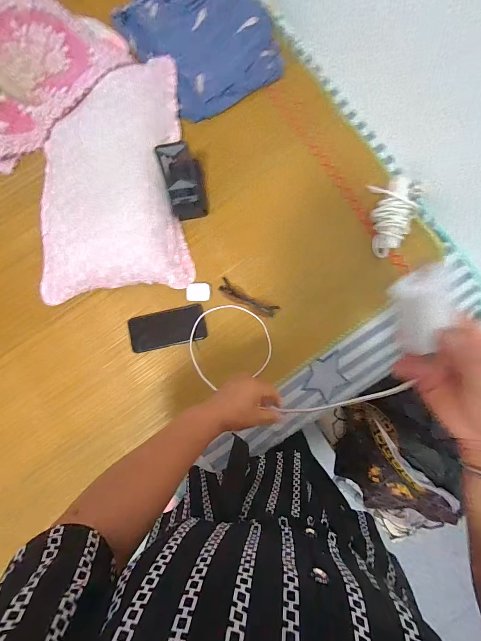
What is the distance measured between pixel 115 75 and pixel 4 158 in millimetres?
325

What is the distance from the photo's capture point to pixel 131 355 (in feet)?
2.167

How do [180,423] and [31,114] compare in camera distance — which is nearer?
[180,423]

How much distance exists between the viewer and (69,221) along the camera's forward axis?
63.7cm

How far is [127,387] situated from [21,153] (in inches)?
24.01

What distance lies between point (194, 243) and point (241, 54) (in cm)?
44.0

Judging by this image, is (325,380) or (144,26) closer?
(325,380)

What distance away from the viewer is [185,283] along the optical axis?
2.224ft

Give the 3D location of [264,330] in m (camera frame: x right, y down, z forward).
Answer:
(0.051, 0.020, 0.666)

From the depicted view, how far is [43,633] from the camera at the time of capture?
19.1cm

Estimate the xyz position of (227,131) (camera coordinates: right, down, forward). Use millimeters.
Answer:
(-29, -431, 712)

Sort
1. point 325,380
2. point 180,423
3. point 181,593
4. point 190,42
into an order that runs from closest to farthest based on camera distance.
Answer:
point 181,593 → point 180,423 → point 325,380 → point 190,42

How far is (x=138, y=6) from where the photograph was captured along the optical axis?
0.746 metres

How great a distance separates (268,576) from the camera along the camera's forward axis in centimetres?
22.3

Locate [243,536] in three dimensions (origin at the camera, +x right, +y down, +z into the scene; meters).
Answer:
(0.003, 0.200, 0.287)

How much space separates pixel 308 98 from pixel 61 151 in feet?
1.830

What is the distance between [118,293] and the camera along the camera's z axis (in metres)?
0.690

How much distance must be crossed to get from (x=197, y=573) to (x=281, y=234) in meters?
0.628

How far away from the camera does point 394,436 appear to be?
743 millimetres

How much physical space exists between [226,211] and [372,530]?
64.1 centimetres

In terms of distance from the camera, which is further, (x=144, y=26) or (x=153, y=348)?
(x=144, y=26)

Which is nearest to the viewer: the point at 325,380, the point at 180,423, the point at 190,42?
the point at 180,423

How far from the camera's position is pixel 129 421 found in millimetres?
650
